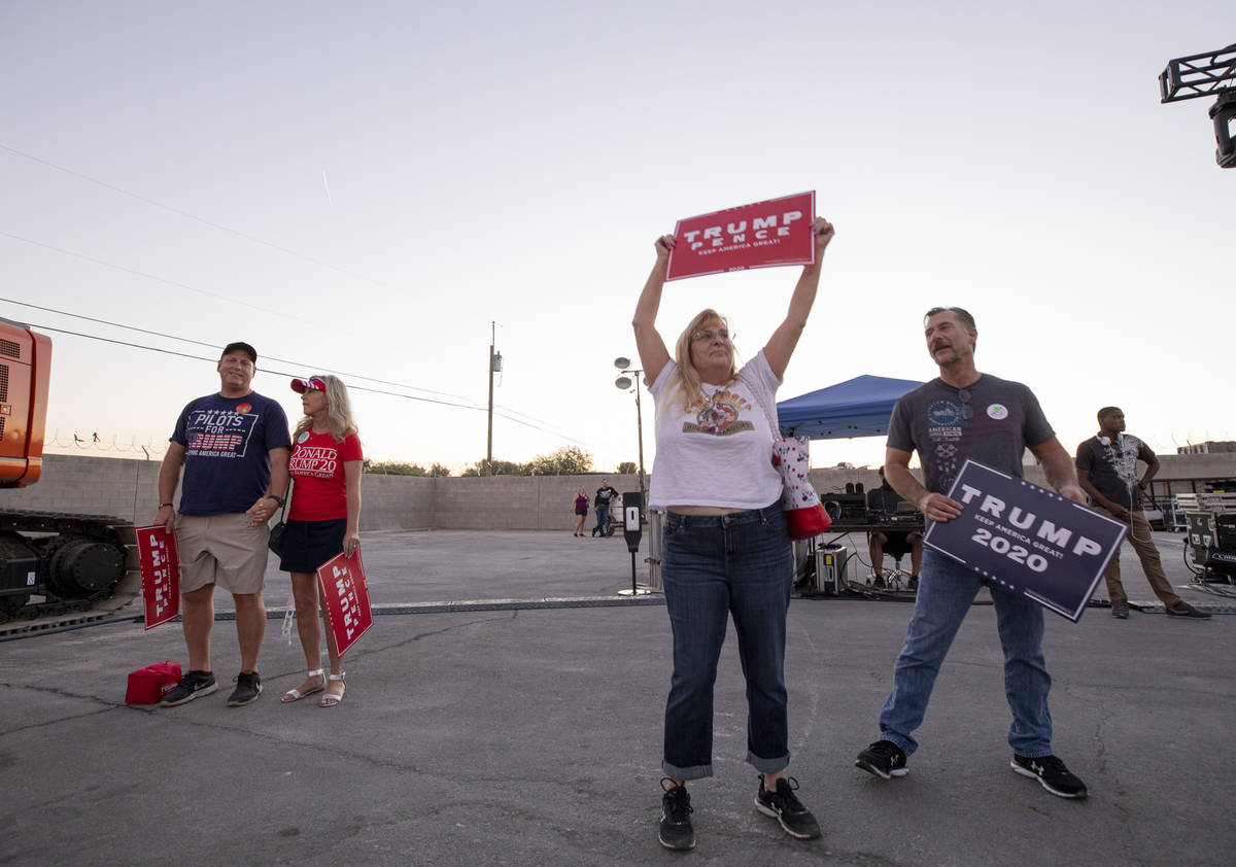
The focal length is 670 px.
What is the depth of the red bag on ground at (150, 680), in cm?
365.8
